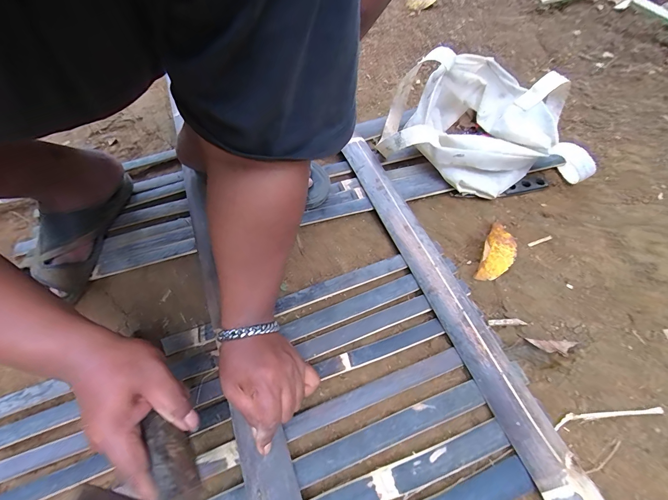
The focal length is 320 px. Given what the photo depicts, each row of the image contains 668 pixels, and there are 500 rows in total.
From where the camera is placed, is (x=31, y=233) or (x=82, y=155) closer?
(x=82, y=155)

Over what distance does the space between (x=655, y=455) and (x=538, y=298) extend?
194mm

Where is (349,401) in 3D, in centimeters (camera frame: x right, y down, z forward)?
(1.8, 17.8, 36.9)

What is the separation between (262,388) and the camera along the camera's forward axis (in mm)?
316

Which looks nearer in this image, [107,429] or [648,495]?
[107,429]

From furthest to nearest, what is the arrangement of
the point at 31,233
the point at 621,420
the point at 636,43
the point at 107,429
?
the point at 636,43
the point at 31,233
the point at 621,420
the point at 107,429

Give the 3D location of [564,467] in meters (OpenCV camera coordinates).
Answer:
(0.231, 0.218, 0.316)

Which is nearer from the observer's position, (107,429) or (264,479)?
(107,429)

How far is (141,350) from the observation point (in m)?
0.295

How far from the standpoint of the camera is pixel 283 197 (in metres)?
0.268

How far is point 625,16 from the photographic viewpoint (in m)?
0.781

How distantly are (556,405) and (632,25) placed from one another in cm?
88.9

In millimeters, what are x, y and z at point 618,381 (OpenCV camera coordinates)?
(342, 159, 380)

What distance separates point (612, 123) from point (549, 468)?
2.066 feet

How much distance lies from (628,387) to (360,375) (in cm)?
31.9

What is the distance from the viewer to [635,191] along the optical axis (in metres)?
0.525

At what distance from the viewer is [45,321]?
27.7cm

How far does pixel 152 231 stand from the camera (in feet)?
1.738

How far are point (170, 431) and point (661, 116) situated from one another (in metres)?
0.943

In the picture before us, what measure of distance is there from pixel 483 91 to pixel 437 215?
0.769ft

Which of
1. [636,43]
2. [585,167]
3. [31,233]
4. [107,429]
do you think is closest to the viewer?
[107,429]

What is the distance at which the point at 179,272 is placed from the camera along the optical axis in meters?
0.488

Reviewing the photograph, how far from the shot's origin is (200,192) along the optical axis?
21.89 inches
